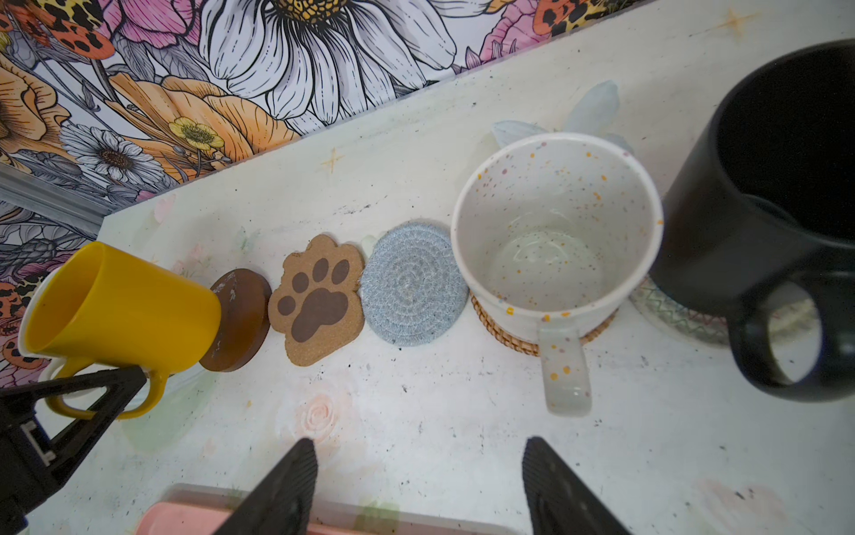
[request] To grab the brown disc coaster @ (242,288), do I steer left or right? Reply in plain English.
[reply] Aligning the TCP with the brown disc coaster @ (242,288) requires a shift to the left.
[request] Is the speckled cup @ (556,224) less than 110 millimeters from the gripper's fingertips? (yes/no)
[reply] No.
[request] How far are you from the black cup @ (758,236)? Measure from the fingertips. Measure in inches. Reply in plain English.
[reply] The distance separating the black cup @ (758,236) from the fingertips is 5.8 inches.
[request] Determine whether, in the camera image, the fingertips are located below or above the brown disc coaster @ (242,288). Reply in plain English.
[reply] The fingertips appear below the brown disc coaster @ (242,288) in the camera image.
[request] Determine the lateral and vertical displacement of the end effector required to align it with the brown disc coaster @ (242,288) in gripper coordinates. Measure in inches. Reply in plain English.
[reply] To center the brown disc coaster @ (242,288) on the tool axis, the gripper moves 7.8 inches to the left and 2.8 inches down.
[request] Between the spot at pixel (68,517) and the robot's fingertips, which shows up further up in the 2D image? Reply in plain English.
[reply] The robot's fingertips are further up in the 2D image.
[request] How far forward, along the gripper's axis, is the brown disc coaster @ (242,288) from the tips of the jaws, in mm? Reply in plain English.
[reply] The forward distance from the fingertips along the approach axis to the brown disc coaster @ (242,288) is 242 millimeters.
